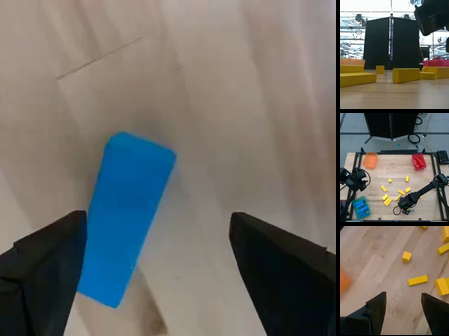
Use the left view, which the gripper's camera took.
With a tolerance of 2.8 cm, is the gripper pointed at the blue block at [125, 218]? yes
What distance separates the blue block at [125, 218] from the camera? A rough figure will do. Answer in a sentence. Seen from the camera, the blue block at [125, 218] lies at a depth of 11 cm.
